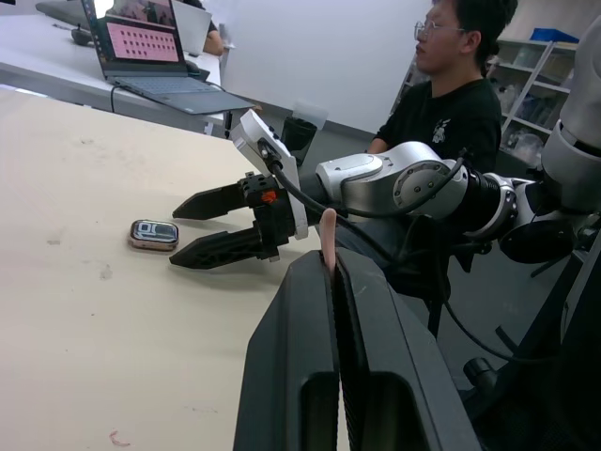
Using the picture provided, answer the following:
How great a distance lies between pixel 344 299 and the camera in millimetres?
75

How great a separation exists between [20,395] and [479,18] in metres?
1.10

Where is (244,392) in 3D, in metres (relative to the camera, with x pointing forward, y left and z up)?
(0.063, 0.009, -0.028)

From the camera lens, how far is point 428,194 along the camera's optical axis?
1.070 feet

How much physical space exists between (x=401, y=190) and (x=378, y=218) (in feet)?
0.10

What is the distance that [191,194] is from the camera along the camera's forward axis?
430 mm

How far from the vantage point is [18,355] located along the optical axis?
0.20 meters

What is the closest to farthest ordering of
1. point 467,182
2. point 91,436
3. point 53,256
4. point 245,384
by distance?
1. point 245,384
2. point 91,436
3. point 53,256
4. point 467,182

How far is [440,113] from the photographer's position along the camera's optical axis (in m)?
0.95

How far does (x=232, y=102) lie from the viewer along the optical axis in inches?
37.92

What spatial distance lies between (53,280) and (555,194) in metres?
0.40

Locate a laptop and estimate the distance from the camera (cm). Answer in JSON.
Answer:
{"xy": [150, 57], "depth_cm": 92.7}

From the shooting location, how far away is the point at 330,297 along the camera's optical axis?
0.240 ft

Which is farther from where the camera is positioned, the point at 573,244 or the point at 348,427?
the point at 573,244

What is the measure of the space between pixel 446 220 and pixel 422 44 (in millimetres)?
776

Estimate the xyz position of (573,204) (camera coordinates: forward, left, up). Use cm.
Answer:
(31.2, -23.3, 1.9)

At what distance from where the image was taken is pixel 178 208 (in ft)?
1.21

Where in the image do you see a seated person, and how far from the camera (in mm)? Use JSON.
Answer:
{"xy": [450, 94], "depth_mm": 951}

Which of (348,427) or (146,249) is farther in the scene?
(146,249)
